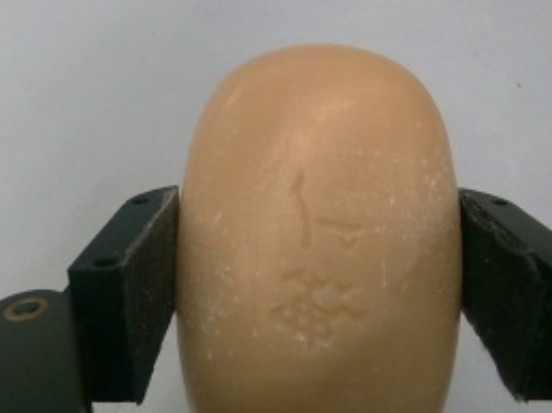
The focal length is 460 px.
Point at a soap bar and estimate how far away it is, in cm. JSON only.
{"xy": [318, 271], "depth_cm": 7.8}
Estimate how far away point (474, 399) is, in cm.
15.7
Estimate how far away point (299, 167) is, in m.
0.079
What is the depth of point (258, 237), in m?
0.079
